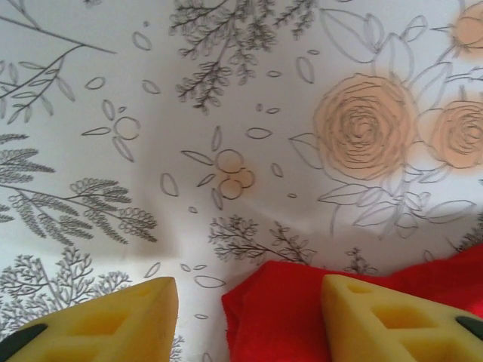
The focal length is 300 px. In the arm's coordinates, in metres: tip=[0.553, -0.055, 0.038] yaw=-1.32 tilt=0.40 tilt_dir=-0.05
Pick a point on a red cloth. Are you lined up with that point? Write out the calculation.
Red cloth: pixel (272, 311)
Spot straight below the gripper: (249, 286)
Gap right in the picture ≈ 0.007 m
Gap up in the picture ≈ -0.006 m
Picture right, in the arm's axes = (cos(yaw), sin(yaw)) = (cos(-1.32), sin(-1.32)) = (0.248, -0.969)
Picture up, in the arm's axes = (-sin(yaw), cos(yaw)) = (0.969, 0.248)
Move = gap right × picture right + gap up × picture up = 0.007 × (0.248, -0.969) + (-0.006) × (0.969, 0.248) = (-0.004, -0.008) m
New position = tip + move = (0.553, -0.055) + (-0.004, -0.008) = (0.549, -0.063) m
Length of the move = √((-0.004)² + (-0.008)²) = 0.009 m
Lined up (within 0.02 m)? 0.009 < 0.02, so yes
